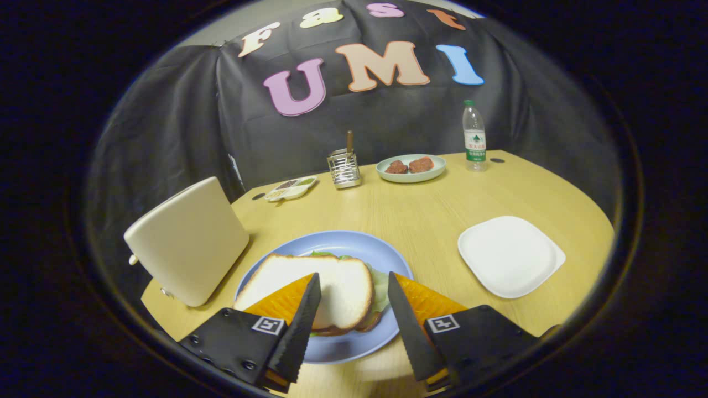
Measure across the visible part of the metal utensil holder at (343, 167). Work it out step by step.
True size ≈ 8.3 cm
Opposite edges: (330, 172), (357, 165)
Size in the image = √((357 − 330)² + (172 − 165)²) = 28 px
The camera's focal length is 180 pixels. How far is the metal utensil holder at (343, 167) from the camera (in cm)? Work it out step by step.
Distance from the camera = focal length × true size ÷ size in the image = 180 × 8.3 ÷ 28 = 53.4 cm
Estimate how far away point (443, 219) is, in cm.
29.4
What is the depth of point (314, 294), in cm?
11.9
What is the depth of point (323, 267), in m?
0.195
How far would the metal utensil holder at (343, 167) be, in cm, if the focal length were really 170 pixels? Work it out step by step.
Distance from the camera = focal length × true size ÷ size in the image = 170 × 8.3 ÷ 28 = 50.4 cm
